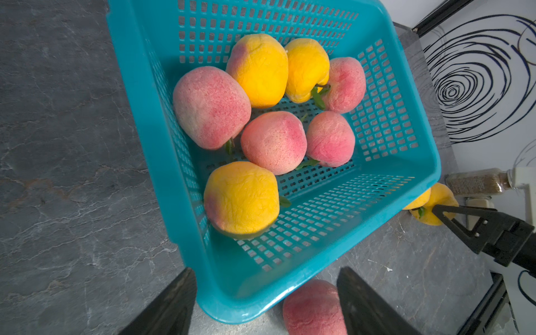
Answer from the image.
### If this photo were printed on thin paper and viewed from the back against a light, which side would the teal basket at [170, 37] be on, left or right?
right

### Which thirds line would the teal basket at [170, 37] have to cross the centre of the frame to reach: right or left?
right

### If the gripper moved right, as seen from its wrist camera, would that carry it toward the pink peach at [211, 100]?
no

